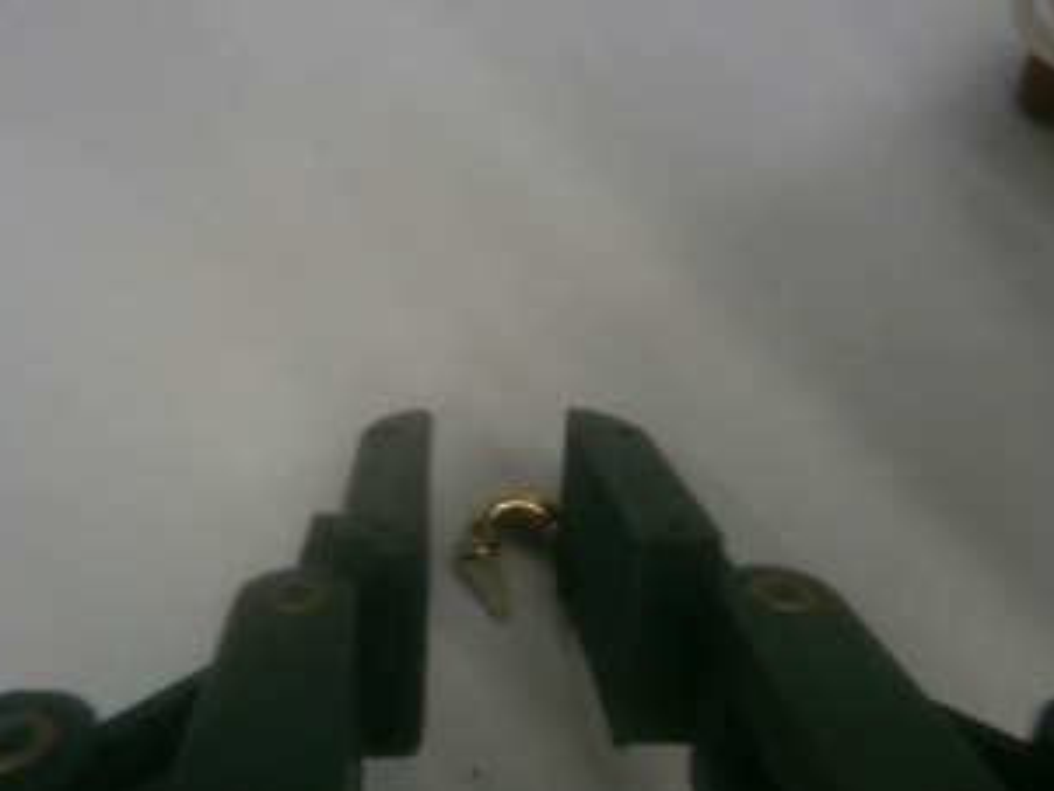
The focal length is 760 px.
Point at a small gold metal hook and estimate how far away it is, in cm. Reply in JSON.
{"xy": [519, 516], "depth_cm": 11.2}
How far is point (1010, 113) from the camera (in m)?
0.135
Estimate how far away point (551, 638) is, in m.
0.108
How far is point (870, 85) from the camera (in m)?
0.137
